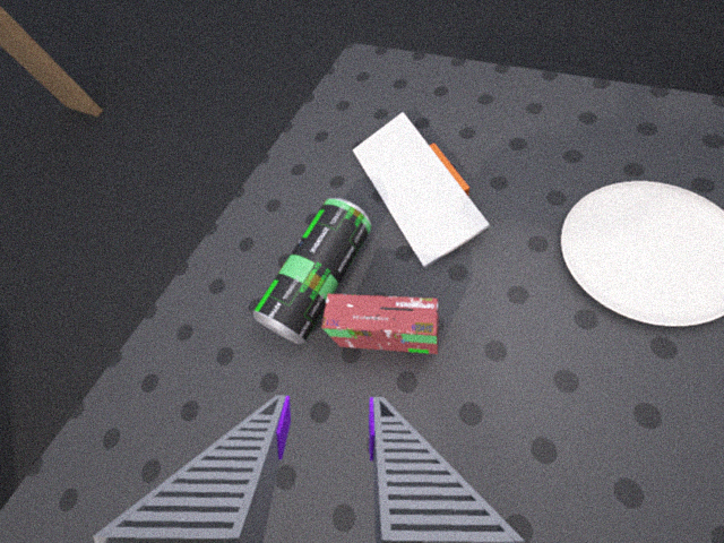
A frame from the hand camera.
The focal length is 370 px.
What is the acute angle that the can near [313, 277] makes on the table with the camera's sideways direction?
Around 61 degrees

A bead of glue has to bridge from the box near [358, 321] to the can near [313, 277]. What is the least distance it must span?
Around 13 millimeters

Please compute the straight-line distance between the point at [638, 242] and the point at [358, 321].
Around 256 millimeters

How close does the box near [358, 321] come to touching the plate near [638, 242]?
Around 119 millimeters

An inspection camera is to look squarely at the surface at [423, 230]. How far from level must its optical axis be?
Around 74 degrees

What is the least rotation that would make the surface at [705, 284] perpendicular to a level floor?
Around 90 degrees

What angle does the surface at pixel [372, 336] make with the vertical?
Around 0 degrees

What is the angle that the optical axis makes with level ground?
Around 61 degrees

